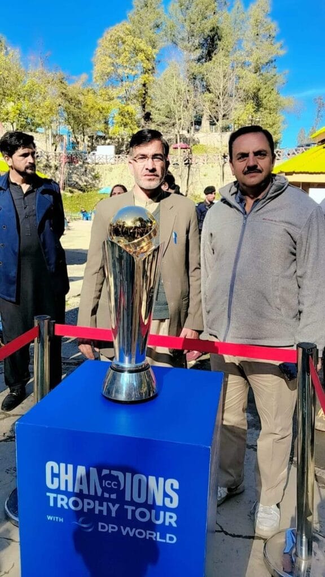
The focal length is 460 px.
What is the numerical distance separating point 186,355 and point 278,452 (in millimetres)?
689

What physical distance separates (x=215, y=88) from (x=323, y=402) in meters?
35.1

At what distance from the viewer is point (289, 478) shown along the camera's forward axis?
2.56 meters

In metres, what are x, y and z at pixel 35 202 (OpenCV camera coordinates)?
(-0.80, -0.54, 2.91)

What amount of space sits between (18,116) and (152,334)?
2910cm

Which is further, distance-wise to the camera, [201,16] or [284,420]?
[201,16]

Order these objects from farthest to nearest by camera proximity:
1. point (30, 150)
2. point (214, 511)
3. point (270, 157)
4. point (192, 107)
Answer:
point (192, 107) → point (30, 150) → point (270, 157) → point (214, 511)

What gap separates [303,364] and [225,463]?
0.84 metres

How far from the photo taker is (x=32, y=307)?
3.02 meters

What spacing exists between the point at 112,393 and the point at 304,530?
1122 mm

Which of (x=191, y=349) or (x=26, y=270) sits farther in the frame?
(x=26, y=270)

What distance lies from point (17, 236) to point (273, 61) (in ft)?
122

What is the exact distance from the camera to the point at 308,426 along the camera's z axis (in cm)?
173

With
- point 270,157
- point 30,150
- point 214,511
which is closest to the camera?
point 214,511

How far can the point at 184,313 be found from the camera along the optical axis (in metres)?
2.27

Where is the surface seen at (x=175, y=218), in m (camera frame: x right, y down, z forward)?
(0.06, -0.33, 2.17)

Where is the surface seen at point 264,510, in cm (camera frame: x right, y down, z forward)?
(46, 101, 210)

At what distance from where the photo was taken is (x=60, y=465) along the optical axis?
45.0 inches

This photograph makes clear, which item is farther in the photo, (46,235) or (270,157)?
(46,235)

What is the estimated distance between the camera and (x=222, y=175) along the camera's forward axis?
105 ft

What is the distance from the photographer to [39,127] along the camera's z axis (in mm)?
31844

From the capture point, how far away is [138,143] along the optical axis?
2002 mm

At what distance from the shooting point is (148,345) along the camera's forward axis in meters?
2.10
